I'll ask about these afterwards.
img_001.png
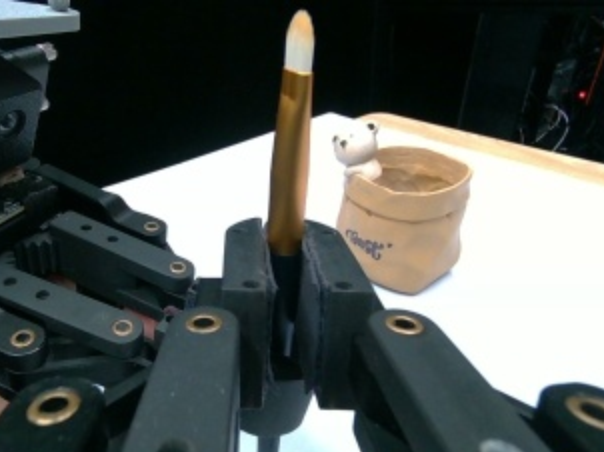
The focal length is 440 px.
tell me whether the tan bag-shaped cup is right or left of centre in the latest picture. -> right
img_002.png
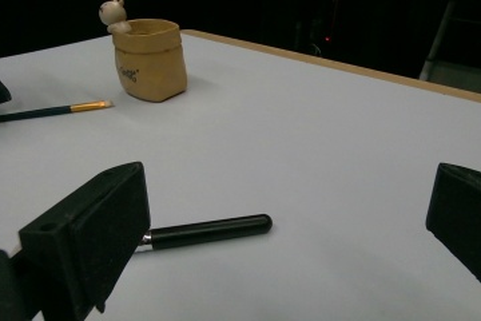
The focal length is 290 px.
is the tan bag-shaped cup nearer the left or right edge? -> left
